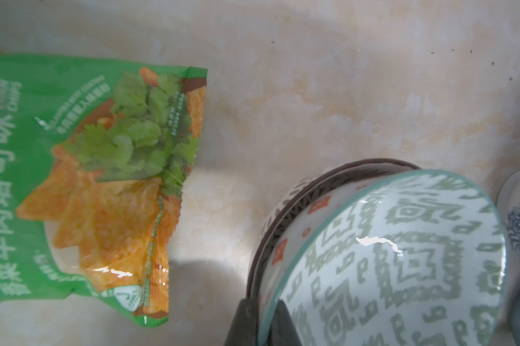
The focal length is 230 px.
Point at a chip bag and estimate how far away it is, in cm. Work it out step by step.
Location: (61, 142)
Edges: (40, 298), (63, 56)
Apparent span = sqrt((63 - 40)^2 + (298 - 56)^2) = 243 px
True span: about 9.9 cm
Depth = focal length * true span / apparent span = 230 * 9.9 / 243 = 9.4 cm
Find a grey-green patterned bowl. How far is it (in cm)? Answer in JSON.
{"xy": [390, 287], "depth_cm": 13.3}
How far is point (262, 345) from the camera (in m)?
0.07
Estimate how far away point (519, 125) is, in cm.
18.4
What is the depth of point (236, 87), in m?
0.13
